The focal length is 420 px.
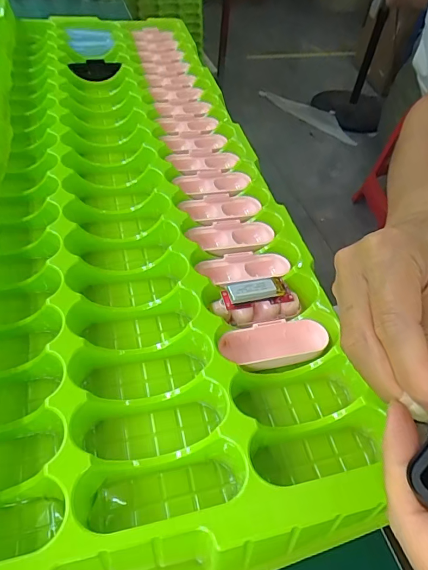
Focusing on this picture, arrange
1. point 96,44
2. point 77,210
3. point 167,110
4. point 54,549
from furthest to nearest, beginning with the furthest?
point 96,44, point 167,110, point 77,210, point 54,549

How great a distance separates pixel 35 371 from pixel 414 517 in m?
0.183

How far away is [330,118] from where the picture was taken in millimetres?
1671

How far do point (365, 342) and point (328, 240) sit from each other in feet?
4.165

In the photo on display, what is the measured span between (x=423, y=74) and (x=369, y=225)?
511 millimetres

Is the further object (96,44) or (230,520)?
(96,44)

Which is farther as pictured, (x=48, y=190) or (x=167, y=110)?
(x=167, y=110)

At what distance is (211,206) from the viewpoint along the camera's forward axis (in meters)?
0.313

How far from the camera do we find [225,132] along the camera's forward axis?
1.201 feet

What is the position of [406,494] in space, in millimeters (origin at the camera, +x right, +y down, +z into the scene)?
(70, 76, 151)

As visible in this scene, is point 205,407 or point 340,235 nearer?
point 205,407

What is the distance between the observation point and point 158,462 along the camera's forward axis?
195mm

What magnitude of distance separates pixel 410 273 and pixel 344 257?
3.5 cm

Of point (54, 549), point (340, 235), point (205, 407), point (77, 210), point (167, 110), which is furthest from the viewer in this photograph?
point (340, 235)

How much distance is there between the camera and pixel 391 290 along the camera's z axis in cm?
17.5

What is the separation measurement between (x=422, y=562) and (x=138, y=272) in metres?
0.204

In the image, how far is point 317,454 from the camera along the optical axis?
21.0cm

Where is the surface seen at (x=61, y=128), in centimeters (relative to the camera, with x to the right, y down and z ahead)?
(-12.6, -12.8, 34.2)

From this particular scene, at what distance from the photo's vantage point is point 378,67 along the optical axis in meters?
1.809

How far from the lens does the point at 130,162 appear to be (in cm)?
34.0

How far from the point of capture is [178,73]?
43.2 centimetres

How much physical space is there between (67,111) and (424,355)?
33.7 cm

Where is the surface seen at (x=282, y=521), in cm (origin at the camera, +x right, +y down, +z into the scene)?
(2.7, 9.4, 16.4)
